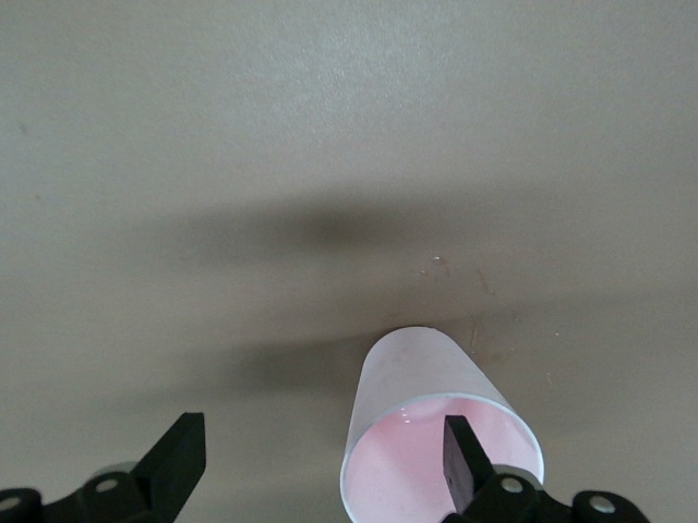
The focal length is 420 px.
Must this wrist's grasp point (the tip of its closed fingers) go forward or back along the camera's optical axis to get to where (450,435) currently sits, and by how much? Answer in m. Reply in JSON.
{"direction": "back", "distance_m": 0.028}

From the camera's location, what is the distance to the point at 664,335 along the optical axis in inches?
9.02

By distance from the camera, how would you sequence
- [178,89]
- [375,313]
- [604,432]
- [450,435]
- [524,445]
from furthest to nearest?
[604,432] > [375,313] > [178,89] > [524,445] > [450,435]

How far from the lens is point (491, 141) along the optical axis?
7.86 inches

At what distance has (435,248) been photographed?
8.43 inches

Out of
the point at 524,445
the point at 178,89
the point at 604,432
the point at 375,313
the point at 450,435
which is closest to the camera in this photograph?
the point at 450,435

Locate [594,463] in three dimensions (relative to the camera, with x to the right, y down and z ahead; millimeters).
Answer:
(146, 119, 252)

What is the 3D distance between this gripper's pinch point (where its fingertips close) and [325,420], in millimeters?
81

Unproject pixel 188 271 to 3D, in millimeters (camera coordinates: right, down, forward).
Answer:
(-84, 3, 216)

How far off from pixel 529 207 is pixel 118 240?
0.675 feet

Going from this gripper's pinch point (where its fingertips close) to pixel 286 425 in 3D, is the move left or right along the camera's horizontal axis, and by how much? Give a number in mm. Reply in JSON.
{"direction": "left", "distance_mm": 28}

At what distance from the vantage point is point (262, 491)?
0.25 meters

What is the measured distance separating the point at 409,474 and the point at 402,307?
0.08 metres

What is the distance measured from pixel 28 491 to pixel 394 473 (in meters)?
0.14

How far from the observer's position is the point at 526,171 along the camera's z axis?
204mm

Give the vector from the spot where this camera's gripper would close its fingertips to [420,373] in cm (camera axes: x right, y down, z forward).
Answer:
(3.7, -2.0, 0.1)

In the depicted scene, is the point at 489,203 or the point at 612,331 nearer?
the point at 489,203

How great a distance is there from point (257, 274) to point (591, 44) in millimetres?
190

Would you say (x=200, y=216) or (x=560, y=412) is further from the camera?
(x=560, y=412)

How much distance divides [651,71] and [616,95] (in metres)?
0.02

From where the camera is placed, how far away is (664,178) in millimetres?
206

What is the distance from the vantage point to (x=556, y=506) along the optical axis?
10.4 cm

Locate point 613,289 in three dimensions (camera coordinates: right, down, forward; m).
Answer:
(0.138, 0.012, 0.221)

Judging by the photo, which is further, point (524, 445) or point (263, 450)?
point (263, 450)

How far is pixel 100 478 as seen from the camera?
10.5 centimetres

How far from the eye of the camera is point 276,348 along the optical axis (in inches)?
8.98

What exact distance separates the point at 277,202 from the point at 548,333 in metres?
0.16
